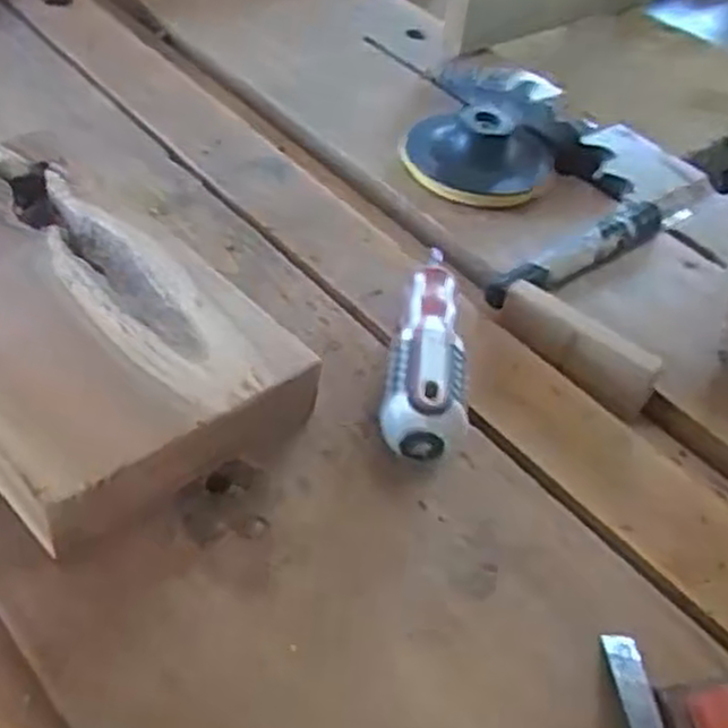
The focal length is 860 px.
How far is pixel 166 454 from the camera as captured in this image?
31.5 centimetres

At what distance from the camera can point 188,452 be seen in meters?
0.324

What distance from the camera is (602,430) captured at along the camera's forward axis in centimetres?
39.5

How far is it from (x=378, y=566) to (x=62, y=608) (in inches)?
4.55

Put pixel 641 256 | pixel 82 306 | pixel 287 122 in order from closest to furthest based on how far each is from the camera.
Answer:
pixel 82 306 < pixel 641 256 < pixel 287 122

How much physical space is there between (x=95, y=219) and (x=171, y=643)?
8.04 inches

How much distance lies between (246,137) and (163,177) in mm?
67

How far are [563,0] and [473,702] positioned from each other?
0.621 m

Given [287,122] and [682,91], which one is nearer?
[287,122]

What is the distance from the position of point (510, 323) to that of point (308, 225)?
11.8 cm

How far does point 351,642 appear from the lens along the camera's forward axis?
11.91 inches

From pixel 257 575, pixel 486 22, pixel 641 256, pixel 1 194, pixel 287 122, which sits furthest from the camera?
pixel 486 22

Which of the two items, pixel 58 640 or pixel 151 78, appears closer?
pixel 58 640

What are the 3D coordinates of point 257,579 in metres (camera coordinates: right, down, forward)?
(-0.039, 0.079, 0.315)

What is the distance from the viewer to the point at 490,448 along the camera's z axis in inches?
14.79

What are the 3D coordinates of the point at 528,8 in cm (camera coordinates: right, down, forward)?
(13.5, -29.3, 72.7)

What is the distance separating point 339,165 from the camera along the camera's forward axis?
1.737 ft

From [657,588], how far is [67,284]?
26.9cm

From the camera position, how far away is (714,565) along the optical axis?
0.351 m

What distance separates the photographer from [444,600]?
12.65 inches

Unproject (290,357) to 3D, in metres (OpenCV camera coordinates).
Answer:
(-0.030, -0.003, 0.349)

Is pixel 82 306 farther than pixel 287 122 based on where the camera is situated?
No

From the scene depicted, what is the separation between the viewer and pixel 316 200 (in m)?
0.481
